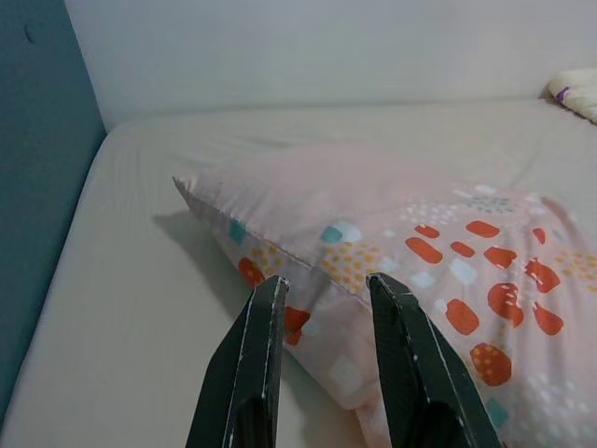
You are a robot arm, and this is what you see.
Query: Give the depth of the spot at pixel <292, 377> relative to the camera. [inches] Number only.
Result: 17.2
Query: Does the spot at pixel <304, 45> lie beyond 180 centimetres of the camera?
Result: No.
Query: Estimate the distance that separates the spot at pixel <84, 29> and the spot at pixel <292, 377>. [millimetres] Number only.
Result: 807
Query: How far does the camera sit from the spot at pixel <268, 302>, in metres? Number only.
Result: 0.092
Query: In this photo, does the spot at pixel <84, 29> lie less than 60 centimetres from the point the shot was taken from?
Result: No.
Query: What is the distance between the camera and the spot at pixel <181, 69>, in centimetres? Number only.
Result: 87.1
